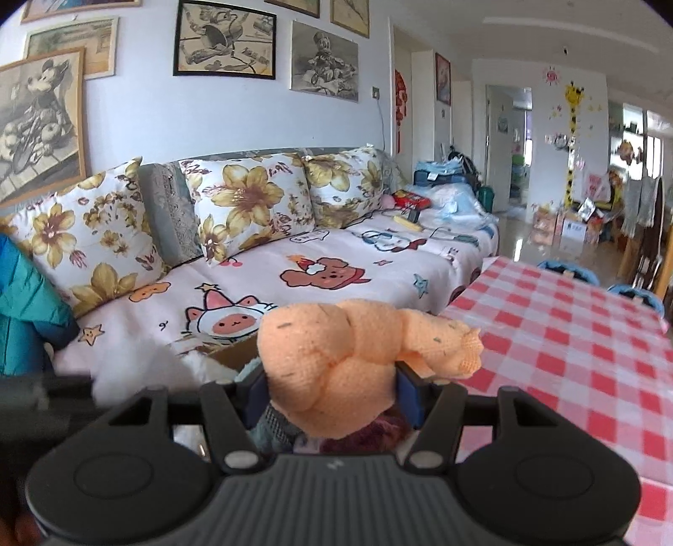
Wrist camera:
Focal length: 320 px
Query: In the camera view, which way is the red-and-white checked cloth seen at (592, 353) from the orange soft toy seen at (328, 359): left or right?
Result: right
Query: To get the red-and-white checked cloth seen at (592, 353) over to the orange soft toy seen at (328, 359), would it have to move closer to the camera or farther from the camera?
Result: closer
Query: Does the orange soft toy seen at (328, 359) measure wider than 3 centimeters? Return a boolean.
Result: true
